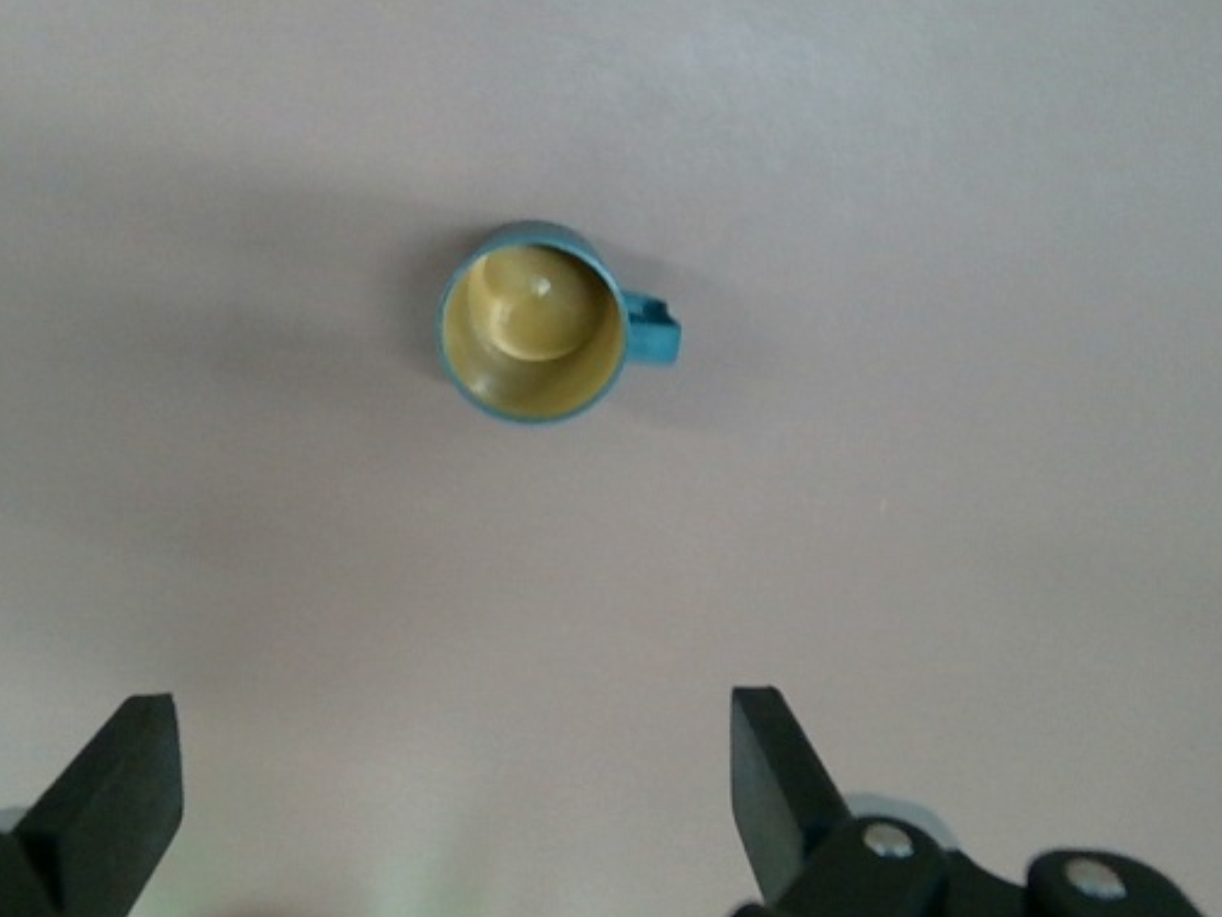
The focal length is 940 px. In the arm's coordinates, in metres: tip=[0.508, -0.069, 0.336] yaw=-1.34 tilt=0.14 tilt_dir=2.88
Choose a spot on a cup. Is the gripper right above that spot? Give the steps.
Cup: at (541, 331)
Spot straight below the gripper: (532, 331)
Offset right in the picture: about 0.004 m
Offset up in the picture: about 0.000 m
Picture right, in the arm's axes = (cos(yaw), sin(yaw)) = (cos(-1.34), sin(-1.34)) = (0.229, -0.973)
Picture up, in the arm's axes = (-sin(yaw), cos(yaw)) = (0.973, 0.229)
Move = offset right * picture right + offset up * picture up = 0.004 * (0.229, -0.973) + 0.000 * (0.973, 0.229) = (0.001, -0.004) m
Goal = tip + move = (0.508, -0.069) + (0.001, -0.004) = (0.509, -0.073) m
Distance to move = sqrt(0.001^2 + (-0.004)^2) = 0.004 m
Lined up (within 0.02 m)? 0.004 < 0.02, so yes
